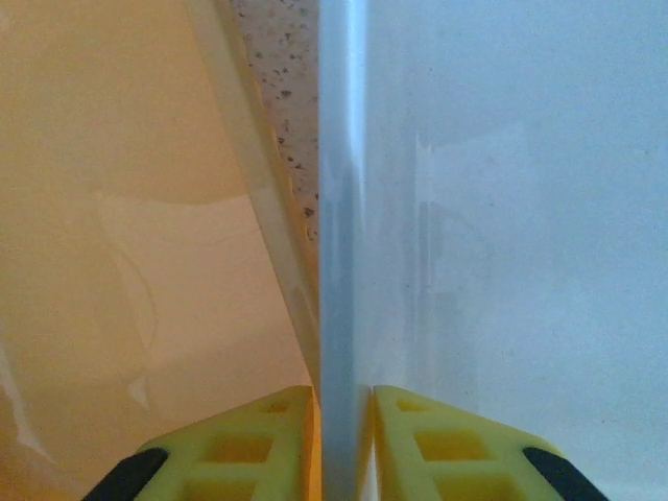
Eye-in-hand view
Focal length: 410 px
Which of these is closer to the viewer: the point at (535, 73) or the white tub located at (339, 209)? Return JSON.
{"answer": "white tub located at (339, 209)"}
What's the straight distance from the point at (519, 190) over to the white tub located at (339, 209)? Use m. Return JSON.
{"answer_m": 0.072}
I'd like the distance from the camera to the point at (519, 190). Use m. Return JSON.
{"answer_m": 0.121}
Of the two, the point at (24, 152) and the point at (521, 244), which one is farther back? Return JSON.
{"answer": "point at (24, 152)"}
